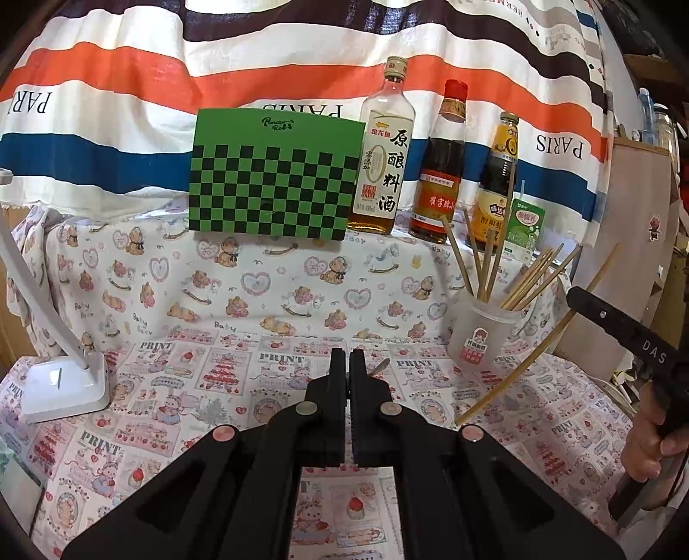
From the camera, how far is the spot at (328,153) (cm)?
23.8
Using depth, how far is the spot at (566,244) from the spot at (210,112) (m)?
0.661
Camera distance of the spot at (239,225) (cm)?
25.6
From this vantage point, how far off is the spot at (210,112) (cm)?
19.4
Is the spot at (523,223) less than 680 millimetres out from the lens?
Yep
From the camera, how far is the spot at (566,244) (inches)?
16.4
